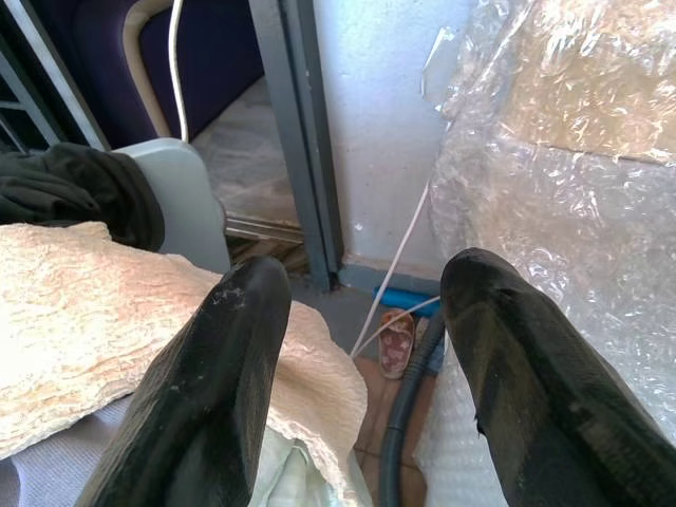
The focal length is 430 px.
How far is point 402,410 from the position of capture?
0.84 metres

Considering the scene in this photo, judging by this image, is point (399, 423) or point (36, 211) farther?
point (399, 423)

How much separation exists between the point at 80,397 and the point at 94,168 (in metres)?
0.25

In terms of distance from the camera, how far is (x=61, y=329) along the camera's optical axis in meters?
0.14

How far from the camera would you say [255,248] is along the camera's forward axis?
1125 millimetres

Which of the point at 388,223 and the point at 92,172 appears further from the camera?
the point at 388,223

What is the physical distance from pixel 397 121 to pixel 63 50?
79.6cm

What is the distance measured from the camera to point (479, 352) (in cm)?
8.4

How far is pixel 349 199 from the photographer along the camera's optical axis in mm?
889

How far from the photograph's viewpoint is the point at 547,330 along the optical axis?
6.8 centimetres

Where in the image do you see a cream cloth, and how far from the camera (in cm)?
(74, 318), 14.5 cm

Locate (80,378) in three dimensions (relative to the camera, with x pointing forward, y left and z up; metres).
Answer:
(0.138, 0.085, -0.041)

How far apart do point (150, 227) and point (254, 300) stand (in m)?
0.32

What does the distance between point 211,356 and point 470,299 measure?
0.05 m

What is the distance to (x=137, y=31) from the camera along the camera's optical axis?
1.03m

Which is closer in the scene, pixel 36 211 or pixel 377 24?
pixel 36 211

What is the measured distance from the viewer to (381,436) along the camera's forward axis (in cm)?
82.4

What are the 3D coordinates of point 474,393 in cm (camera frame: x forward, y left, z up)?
(8.7, -2.7, -2.9)
